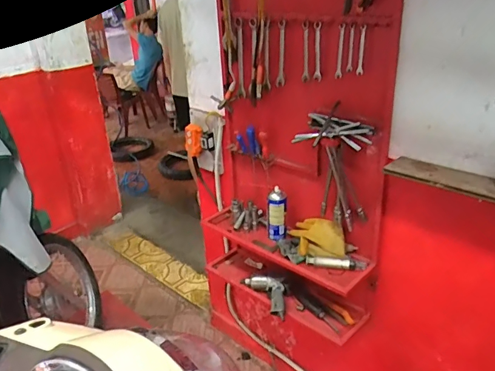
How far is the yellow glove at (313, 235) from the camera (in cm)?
137.8
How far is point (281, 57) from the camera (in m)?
1.263
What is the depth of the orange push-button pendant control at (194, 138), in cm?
166.2
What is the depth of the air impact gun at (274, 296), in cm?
149.7
